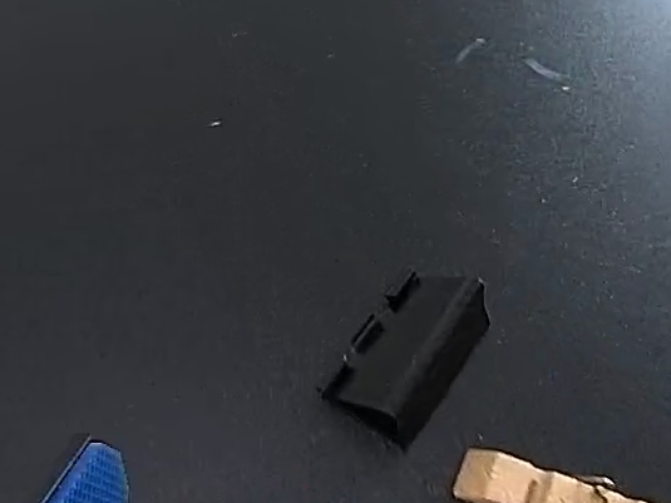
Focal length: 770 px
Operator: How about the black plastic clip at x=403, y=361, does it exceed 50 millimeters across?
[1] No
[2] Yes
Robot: [1] No
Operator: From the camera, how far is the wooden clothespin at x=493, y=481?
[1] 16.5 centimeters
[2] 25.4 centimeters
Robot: [1] 16.5 centimeters
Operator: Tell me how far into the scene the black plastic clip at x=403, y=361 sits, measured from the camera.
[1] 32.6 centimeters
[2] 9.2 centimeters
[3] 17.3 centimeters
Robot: [3] 17.3 centimeters
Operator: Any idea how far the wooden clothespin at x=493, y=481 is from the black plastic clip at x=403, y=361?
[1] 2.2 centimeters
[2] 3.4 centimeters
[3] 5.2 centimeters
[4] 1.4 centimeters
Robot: [2] 3.4 centimeters
